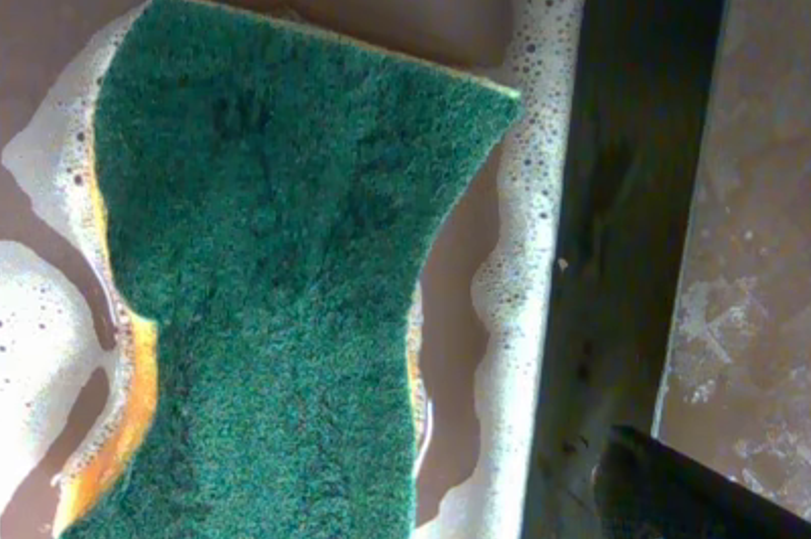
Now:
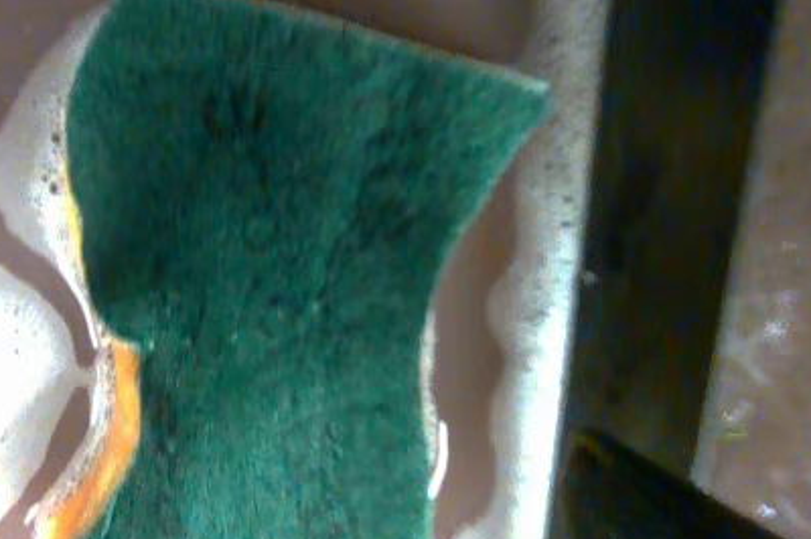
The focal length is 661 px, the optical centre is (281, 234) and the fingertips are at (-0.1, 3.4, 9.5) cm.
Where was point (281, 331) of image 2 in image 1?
[282, 309]
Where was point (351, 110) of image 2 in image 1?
[344, 114]
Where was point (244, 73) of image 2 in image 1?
[250, 82]
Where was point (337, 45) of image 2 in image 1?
[332, 57]
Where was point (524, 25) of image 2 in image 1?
[504, 33]
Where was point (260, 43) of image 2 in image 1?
[264, 55]
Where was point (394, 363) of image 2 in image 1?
[382, 339]
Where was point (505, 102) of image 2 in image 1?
[481, 107]
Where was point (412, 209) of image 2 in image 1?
[398, 202]
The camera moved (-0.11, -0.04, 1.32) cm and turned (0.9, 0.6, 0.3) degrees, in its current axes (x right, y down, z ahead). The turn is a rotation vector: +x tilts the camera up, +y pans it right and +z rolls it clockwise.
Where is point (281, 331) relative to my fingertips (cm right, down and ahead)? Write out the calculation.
Same point in image 1: (282, 309)
Lens distortion: small, but the parallax is too slight for a reliable depth
Estimated depth ≈ 10.3 cm
Right of the camera = (x − centre x) × depth ÷ focal length = (281 − 281) × 10.3 ÷ 661 = 0.0 cm
Down from the camera = (y − centre y) × depth ÷ focal length = (331 − 234) × 10.3 ÷ 661 = 1.5 cm
Offset = (right, down, depth) − fingertips = (0.0, 1.5, 10.3) − (-0.1, 3.4, 9.5) = (0.1, -1.9, 0.8) cm
Would the fingertips close on that exact spot? no
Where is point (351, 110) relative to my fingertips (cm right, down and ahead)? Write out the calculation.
Same point in image 1: (344, 114)
Lens distortion: small
Without the rotation = (344, 114) rotated by (-0.9, -0.6, -0.3) degrees = (336, 124)
Shift in x = 336 − 351 = -15 px
Pixels from centre = 336 − 281 = 55 px
Depth = (focal length × move right − pixels from centre × move ahead) ÷ shift = (661 × (-0.11) − 55 × 1.32) ÷ (-15) = (-72.71 − 72.6) ÷ (-15) = -145.31 ÷ (-15) = 9.7 cm
Right of the camera = (x − centre x) × depth ÷ focal length = (351 − 281) × 9.7 ÷ 661 = 1.0 cm
Down from the camera = (y − centre y) × depth ÷ focal length = (110 − 234) × 9.7 ÷ 661 = -1.8 cm
Offset = (right, down, depth) − fingertips = (1.0, -1.8, 9.7) − (-0.1, 3.4, 9.5) = (1.1, -5.2, 0.2) cm
Would the fingertips close on that exact spot? no
